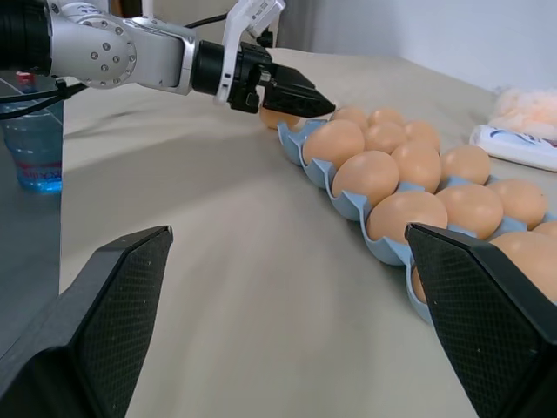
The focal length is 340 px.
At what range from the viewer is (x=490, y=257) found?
2.89 inches

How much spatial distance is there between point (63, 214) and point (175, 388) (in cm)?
14.6

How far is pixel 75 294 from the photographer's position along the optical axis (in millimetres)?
64

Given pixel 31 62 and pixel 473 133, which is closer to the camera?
pixel 31 62

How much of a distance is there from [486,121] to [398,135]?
33.8cm

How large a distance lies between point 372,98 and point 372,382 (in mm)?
491

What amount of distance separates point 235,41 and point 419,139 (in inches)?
7.39

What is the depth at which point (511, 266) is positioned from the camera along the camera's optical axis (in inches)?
2.80

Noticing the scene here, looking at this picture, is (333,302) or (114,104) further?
(114,104)

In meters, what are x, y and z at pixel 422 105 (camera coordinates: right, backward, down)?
(0.243, -0.566, -0.169)

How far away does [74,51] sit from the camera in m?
0.257

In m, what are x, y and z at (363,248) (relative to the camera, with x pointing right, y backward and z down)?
(0.061, -0.240, 0.028)

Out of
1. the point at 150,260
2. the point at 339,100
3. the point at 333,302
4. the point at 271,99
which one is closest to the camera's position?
the point at 150,260

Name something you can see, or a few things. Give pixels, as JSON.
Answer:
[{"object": "blue-tinted water bottle", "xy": [33, 148]}]

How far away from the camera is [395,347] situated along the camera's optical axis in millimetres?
176

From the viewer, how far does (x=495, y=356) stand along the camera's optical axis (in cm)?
6.6

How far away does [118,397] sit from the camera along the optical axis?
68 millimetres

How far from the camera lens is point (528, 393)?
0.059 m
